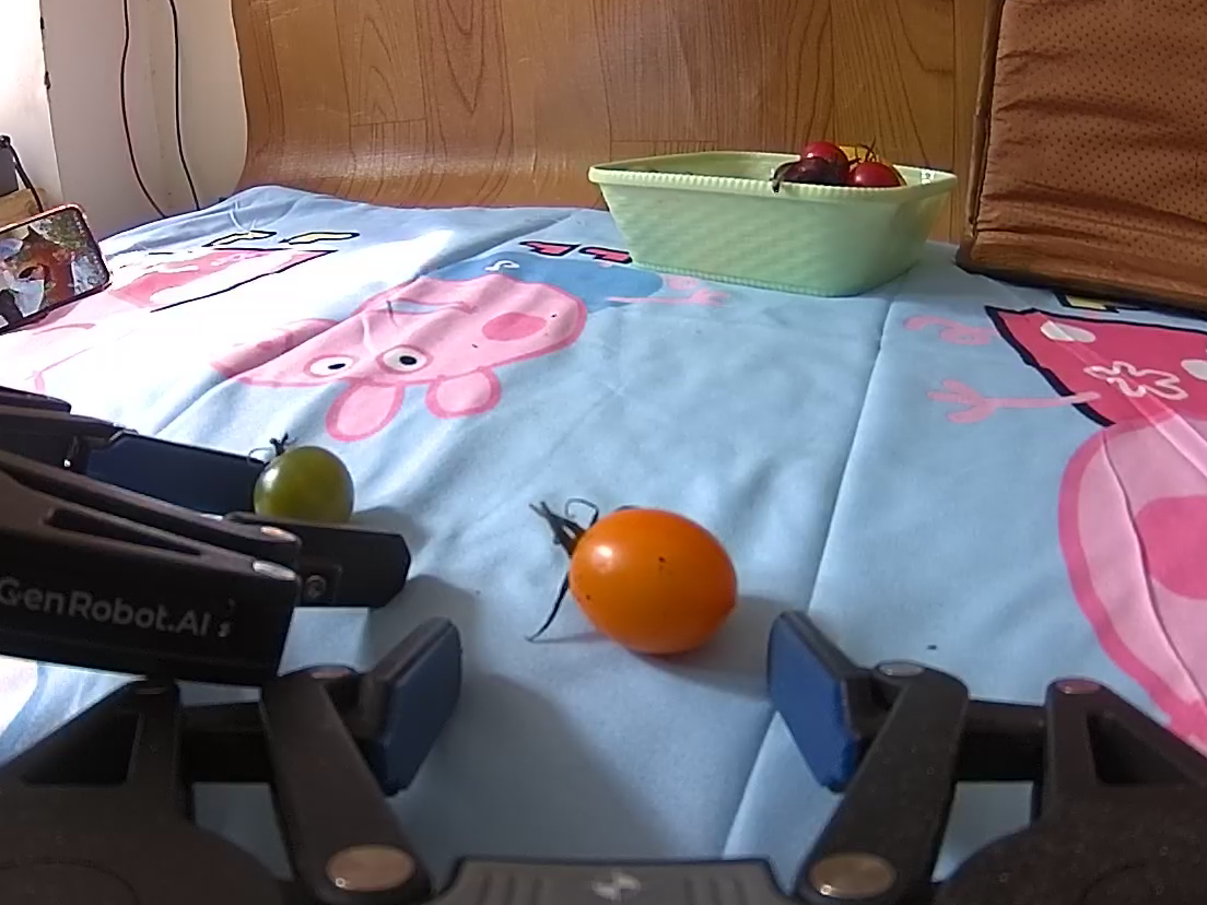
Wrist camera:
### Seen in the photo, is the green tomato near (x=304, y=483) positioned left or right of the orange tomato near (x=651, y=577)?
left

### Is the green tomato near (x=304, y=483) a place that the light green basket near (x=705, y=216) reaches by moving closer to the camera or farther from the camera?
closer

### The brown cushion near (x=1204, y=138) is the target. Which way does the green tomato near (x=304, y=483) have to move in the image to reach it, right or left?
right

